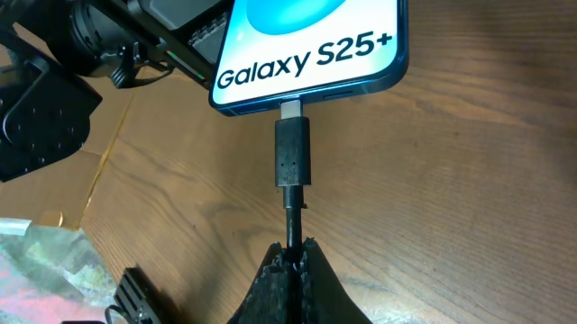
Find the distance between the spot at <59, 114> and the camera.
=> about 7.5 in
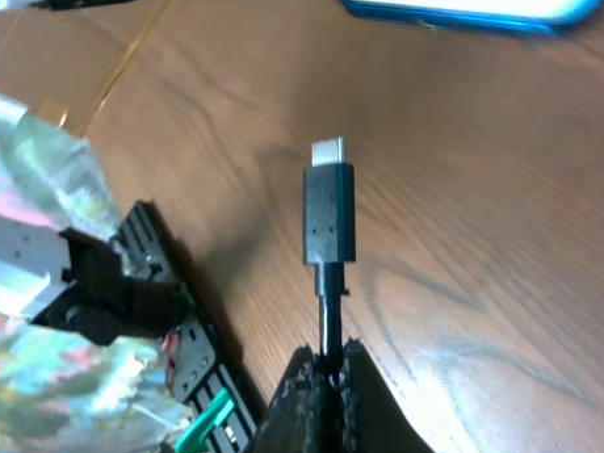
Find the distance between the spot at <79, 183> and the camera.
=> about 36.8 in
